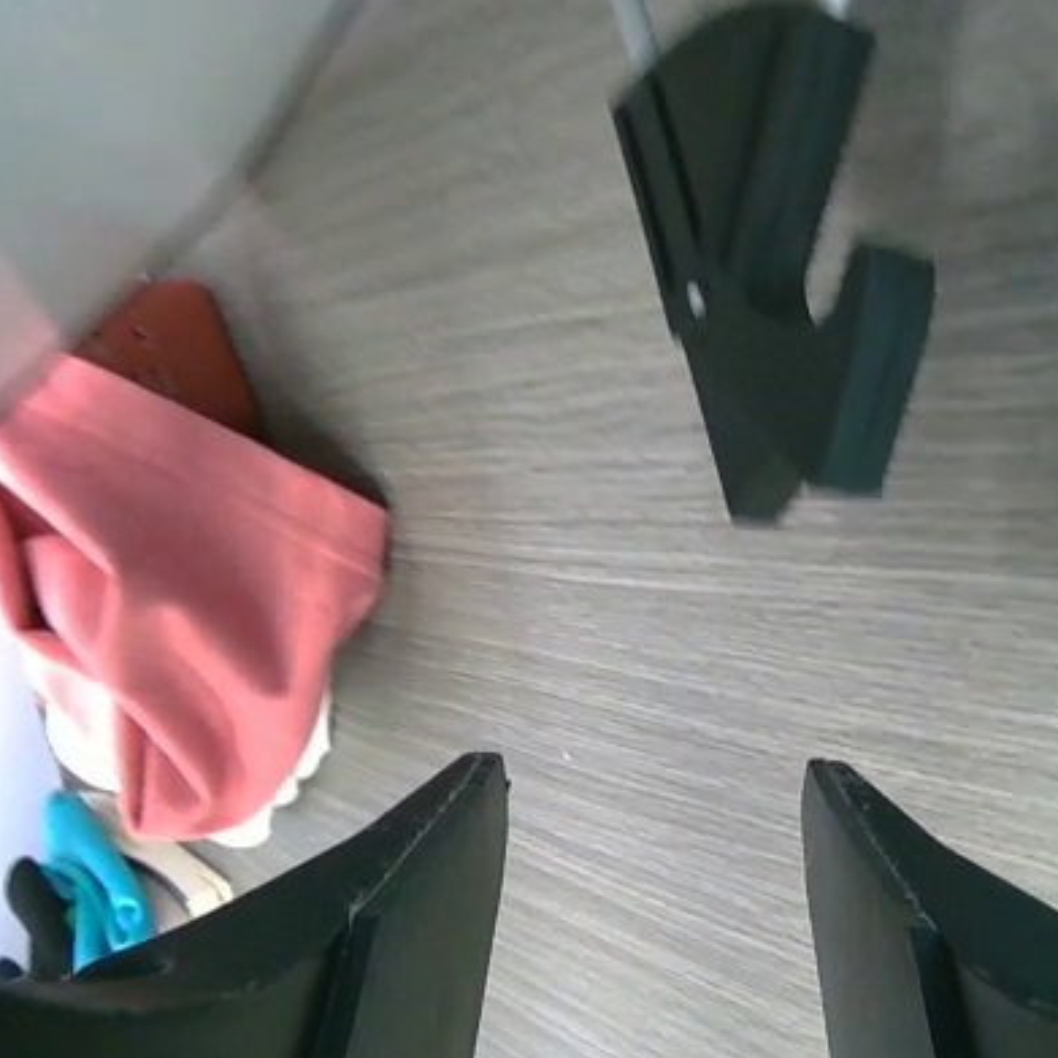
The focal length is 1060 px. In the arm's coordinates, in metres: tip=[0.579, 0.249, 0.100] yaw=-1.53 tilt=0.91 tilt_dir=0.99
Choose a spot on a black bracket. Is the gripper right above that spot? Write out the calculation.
Black bracket: pixel (777, 261)
Going straight down, the gripper lands at: (932, 633)
Error right in the picture ≈ 0.000 m
Error up in the picture ≈ 0.067 m
Picture right, in the arm's axes = (cos(yaw), sin(yaw)) = (cos(-1.53), sin(-1.53)) = (0.041, -0.999)
Picture up, in the arm's axes = (-sin(yaw), cos(yaw)) = (0.999, 0.041)
Move = error right × picture right + error up × picture up = 0.000 × (0.041, -0.999) + 0.067 × (0.999, 0.041) = (0.067, 0.003) m
Goal = tip + move = (0.579, 0.249) + (0.067, 0.003) = (0.646, 0.252) m
Length of the move = √(0.067² + 0.003²) = 0.067 m
Lined up (within 0.02 m)? 0.067 ≥ 0.02, so no
